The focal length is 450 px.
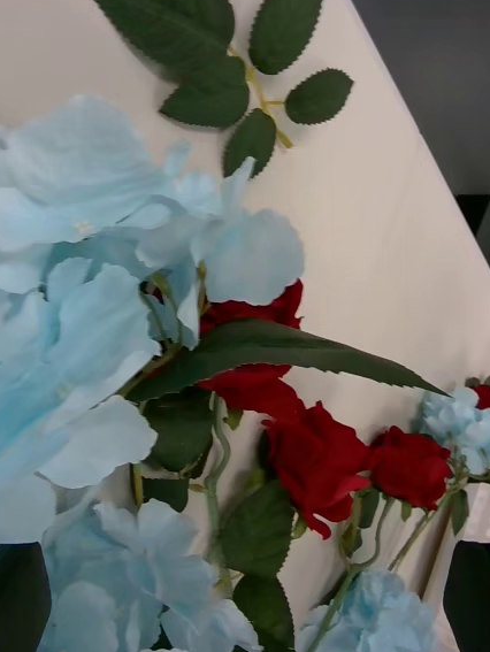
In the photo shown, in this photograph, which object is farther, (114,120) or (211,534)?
(211,534)

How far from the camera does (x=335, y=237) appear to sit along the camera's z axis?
1.110 feet

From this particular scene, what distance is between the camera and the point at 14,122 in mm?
175

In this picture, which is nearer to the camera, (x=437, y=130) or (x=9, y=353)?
(x=9, y=353)

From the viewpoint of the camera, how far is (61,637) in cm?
15.7

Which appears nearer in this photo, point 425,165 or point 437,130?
point 425,165

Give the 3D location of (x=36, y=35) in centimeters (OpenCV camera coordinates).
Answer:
(-8.1, -11.3, 17.5)

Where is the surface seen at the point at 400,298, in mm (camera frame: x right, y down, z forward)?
(150, -27, 433)

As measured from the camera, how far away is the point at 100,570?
0.19 m

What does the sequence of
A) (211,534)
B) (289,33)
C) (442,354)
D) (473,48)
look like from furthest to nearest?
(473,48) > (442,354) > (211,534) > (289,33)

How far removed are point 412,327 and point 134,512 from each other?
1.099 ft

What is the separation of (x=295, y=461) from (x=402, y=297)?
0.732 feet

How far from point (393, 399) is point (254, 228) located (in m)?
0.36

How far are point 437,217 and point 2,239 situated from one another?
17.29 inches

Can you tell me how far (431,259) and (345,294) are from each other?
0.16m

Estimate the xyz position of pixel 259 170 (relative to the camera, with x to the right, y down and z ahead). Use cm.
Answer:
(0.8, -9.0, 26.1)

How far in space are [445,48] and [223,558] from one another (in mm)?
2341

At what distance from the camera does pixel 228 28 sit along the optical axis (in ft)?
0.72

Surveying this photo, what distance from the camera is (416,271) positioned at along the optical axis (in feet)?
1.47

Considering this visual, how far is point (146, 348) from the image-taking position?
0.12 m

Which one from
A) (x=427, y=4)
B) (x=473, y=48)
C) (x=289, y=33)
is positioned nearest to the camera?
(x=289, y=33)

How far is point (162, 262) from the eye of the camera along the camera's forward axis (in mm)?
142

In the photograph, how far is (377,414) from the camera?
44.9 cm
